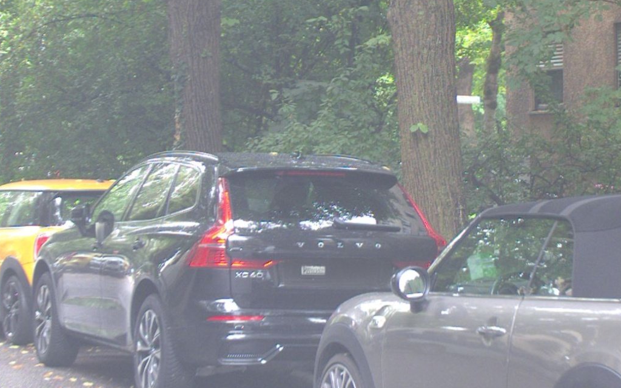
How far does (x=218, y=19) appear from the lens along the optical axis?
2238cm

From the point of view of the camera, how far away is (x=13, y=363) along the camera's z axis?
15900 millimetres

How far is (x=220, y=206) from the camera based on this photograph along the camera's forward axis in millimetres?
12858

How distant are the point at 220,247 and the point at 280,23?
15430 millimetres

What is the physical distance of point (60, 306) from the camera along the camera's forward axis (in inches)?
630

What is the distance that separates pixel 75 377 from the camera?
15009mm

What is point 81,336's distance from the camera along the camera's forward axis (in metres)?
15.7

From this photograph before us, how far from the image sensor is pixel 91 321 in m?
15.2

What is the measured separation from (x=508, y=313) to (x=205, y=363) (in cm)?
411

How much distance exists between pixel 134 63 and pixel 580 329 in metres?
19.9

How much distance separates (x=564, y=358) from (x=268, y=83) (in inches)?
1018

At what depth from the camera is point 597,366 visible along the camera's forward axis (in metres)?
8.31

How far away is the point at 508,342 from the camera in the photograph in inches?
356

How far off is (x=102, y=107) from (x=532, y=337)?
66.1ft

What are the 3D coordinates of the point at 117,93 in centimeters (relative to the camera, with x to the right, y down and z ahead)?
(-266, -138, 2858)

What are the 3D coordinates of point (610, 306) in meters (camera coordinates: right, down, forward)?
(1.22, 0.45, 8.52)

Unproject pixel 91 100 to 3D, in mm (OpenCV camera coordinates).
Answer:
(-3019, -1287, 28552)

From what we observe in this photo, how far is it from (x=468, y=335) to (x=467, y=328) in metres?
0.07
